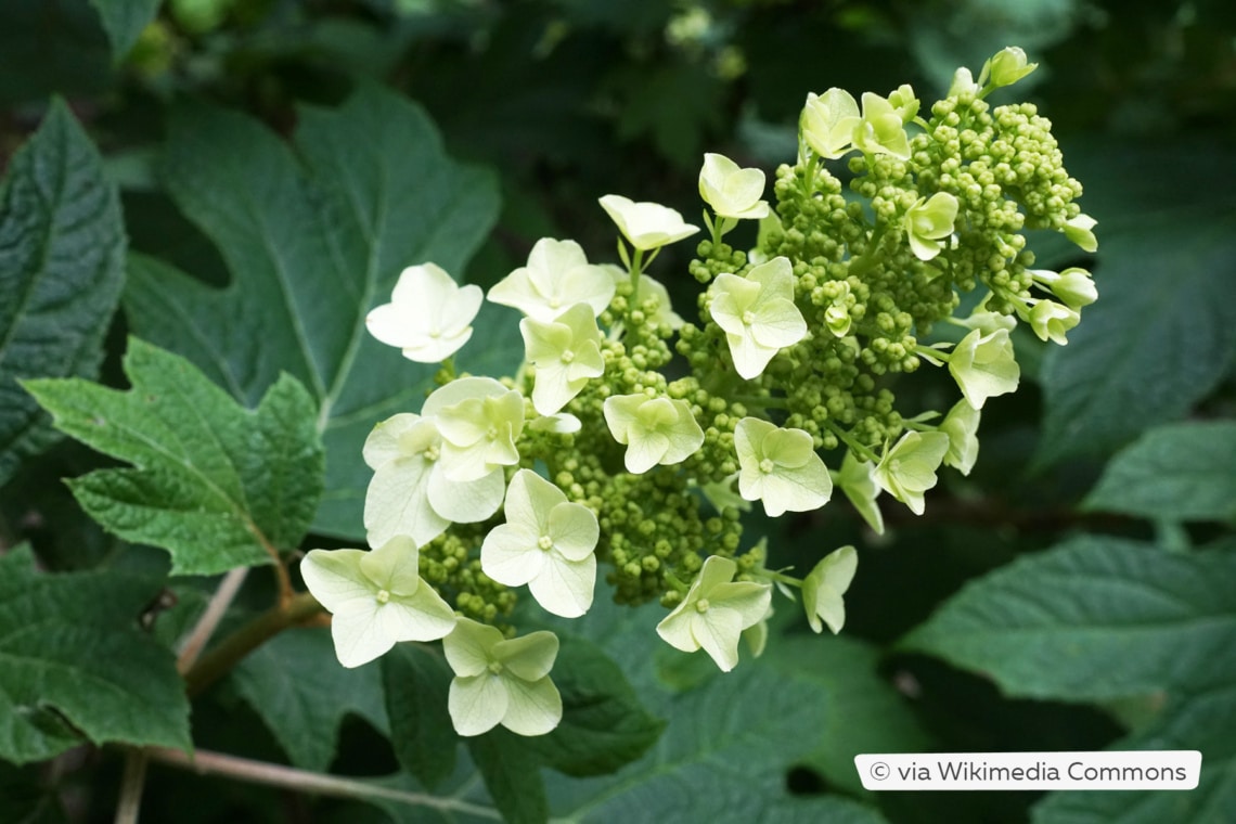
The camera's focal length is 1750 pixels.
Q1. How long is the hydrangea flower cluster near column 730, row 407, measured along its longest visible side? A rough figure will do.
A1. Approximately 18 centimetres

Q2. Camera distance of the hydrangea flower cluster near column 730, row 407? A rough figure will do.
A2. Approximately 37 centimetres

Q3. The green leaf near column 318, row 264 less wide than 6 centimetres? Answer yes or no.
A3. No

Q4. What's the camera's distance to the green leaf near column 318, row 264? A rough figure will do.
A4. Approximately 55 centimetres

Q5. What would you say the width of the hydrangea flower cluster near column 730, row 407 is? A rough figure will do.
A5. Approximately 10 centimetres

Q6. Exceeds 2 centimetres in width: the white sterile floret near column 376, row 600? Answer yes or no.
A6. Yes

